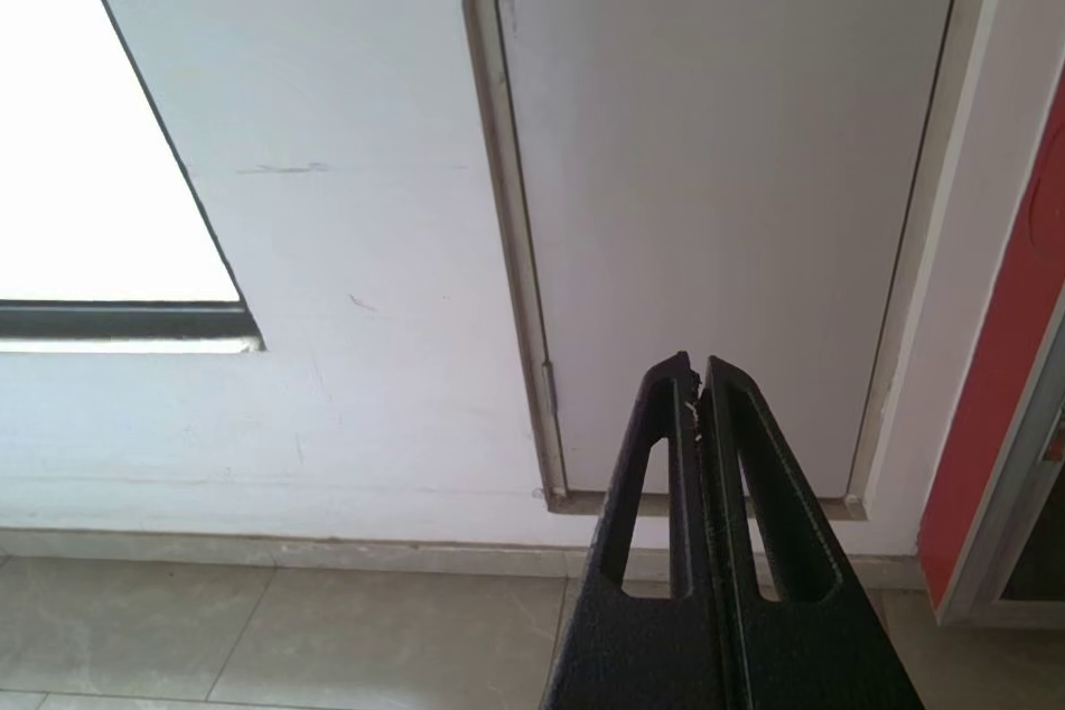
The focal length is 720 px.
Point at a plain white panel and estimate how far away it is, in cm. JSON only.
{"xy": [720, 225], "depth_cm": 98.0}
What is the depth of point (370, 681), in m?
1.27
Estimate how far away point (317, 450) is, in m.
1.27
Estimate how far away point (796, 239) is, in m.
0.98
